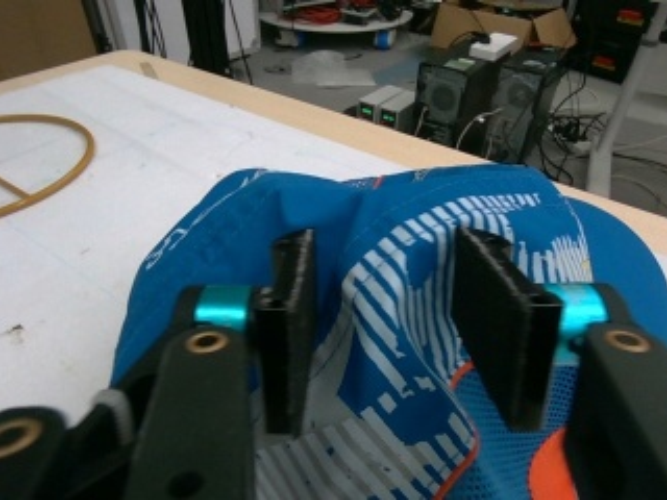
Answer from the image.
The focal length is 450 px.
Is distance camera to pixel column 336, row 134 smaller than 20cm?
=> No
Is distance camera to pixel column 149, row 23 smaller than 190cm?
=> Yes
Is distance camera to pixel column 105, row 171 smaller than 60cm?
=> Yes
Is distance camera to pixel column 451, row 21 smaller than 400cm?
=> Yes
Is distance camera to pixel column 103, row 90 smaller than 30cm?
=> No
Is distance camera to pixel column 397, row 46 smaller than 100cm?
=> No
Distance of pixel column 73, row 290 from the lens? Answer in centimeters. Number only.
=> 24
